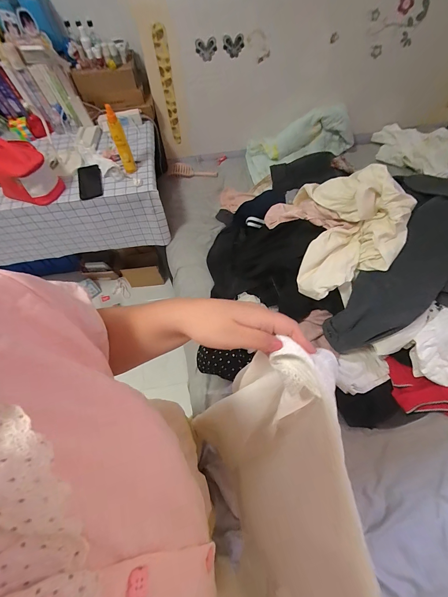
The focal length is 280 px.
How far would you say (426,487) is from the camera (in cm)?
72.9

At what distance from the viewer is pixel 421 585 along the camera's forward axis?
643 millimetres

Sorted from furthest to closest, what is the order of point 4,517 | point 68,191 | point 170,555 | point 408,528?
1. point 68,191
2. point 408,528
3. point 170,555
4. point 4,517

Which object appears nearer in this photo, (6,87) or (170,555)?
(170,555)

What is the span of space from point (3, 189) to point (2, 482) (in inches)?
42.73

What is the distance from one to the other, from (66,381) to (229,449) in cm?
47.6

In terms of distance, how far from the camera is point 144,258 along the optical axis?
4.719 ft

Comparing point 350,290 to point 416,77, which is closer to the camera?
point 350,290

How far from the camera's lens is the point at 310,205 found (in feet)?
2.542

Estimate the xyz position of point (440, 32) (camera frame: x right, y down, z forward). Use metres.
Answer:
(0.857, -1.053, 1.103)

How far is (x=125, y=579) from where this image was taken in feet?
0.584

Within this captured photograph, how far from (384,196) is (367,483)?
736mm

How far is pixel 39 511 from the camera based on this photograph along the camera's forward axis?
0.145 meters

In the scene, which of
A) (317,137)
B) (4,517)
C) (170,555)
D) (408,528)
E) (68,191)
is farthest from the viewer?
(317,137)

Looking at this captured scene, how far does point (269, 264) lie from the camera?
0.834 m

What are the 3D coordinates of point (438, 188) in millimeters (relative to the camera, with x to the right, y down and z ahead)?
(580, -296, 753)

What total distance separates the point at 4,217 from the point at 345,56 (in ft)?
5.042

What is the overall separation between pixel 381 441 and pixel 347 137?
1212 millimetres

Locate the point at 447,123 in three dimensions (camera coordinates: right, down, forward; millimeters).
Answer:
(1058, -830, 1318)

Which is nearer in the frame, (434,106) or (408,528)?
(408,528)

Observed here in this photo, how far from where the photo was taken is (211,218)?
127.2 cm

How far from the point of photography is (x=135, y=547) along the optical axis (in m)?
0.190

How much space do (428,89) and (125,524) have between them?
1.817m
